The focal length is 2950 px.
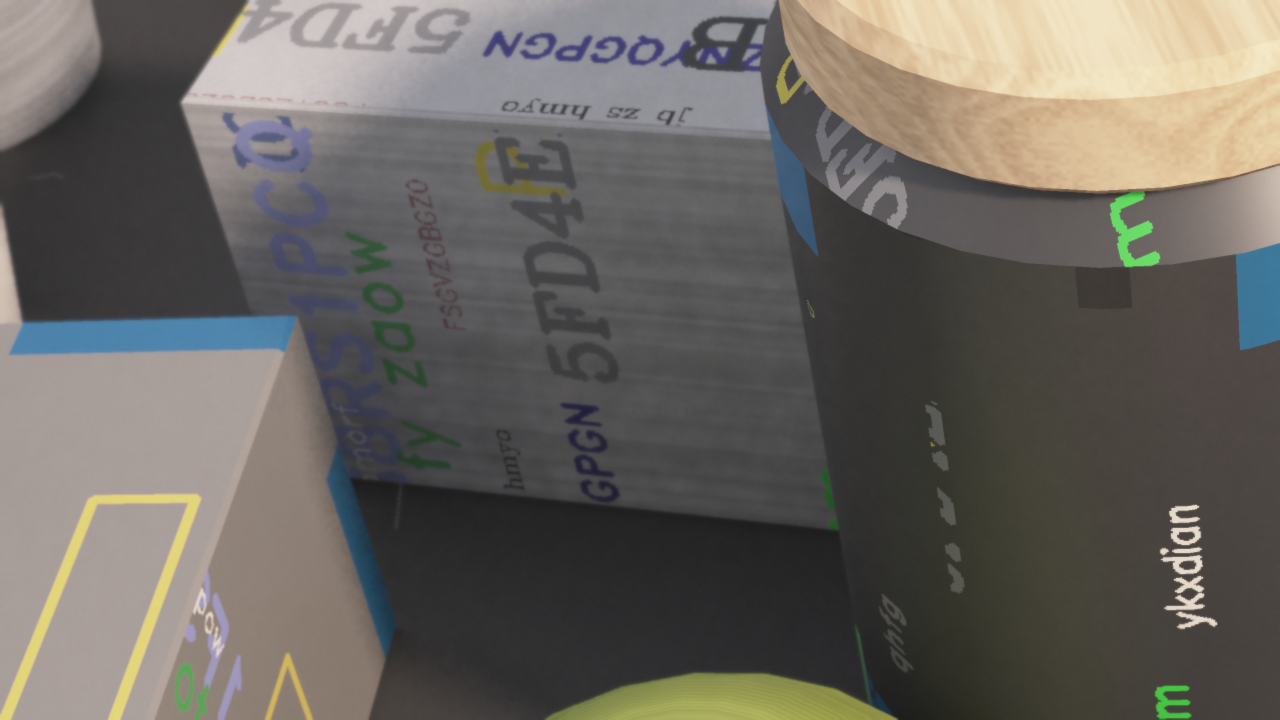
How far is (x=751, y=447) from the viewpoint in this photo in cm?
44.0

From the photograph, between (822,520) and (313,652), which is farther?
(822,520)

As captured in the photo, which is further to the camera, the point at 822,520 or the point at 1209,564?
the point at 822,520

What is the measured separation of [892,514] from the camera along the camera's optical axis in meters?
0.330

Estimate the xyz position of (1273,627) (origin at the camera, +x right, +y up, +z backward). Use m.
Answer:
(0.069, -0.029, -0.320)

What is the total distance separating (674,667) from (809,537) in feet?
0.103

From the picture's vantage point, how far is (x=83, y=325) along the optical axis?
0.412 m

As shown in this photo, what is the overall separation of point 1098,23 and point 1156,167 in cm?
1.5

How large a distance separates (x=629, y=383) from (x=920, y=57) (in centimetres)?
16.0

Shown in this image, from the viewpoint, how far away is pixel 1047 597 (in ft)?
1.053

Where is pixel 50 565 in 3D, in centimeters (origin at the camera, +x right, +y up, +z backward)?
(-7.5, -2.6, -37.6)

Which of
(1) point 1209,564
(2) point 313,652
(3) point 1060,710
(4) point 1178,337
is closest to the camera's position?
(4) point 1178,337

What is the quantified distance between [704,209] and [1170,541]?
117mm

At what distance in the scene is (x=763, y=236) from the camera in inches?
16.14

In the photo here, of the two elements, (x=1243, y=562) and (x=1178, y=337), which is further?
(x=1243, y=562)

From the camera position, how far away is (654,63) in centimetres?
41.4

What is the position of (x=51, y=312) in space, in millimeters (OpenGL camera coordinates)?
(-104, 8, -520)

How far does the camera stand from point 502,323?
0.438 meters

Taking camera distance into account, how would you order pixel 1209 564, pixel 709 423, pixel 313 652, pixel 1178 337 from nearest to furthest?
pixel 1178 337 < pixel 1209 564 < pixel 313 652 < pixel 709 423

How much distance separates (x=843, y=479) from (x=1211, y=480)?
5.1cm

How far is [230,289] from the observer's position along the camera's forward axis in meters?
0.517

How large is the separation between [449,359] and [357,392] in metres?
0.020

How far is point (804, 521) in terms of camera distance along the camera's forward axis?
0.447 m
